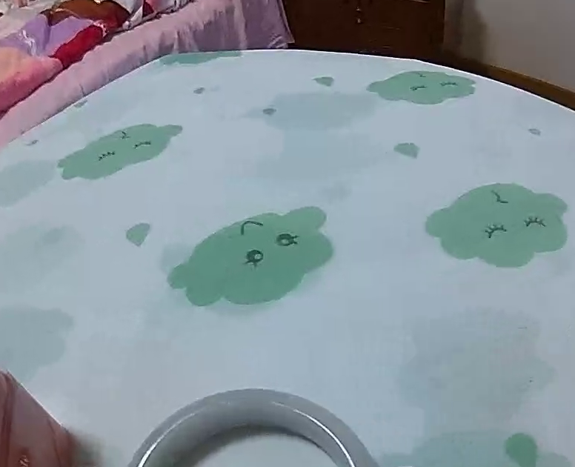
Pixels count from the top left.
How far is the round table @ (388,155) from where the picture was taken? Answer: 21.6cm
